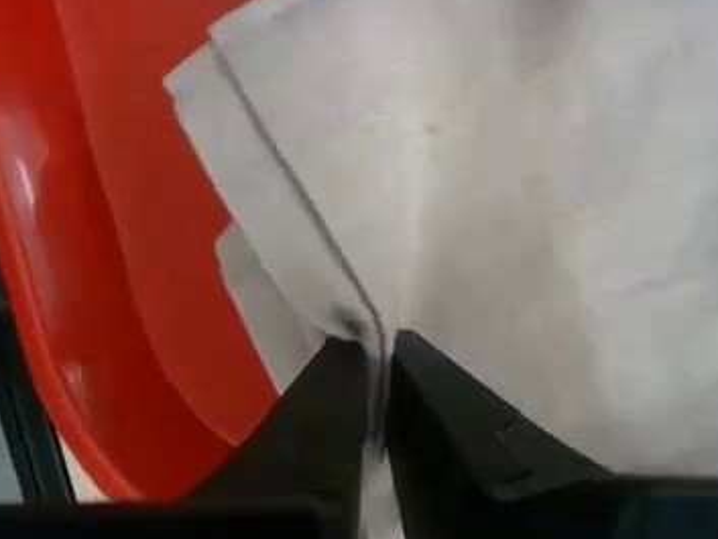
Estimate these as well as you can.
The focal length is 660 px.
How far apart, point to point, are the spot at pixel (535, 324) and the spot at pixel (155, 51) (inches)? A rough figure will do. Around 4in, point to point.
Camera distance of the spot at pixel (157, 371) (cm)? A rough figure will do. Its depth is about 17cm.
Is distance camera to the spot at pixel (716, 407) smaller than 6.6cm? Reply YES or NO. NO
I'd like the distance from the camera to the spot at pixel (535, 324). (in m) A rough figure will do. It's roughly 0.12m from the lens.
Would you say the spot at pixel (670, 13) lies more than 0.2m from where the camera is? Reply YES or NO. NO
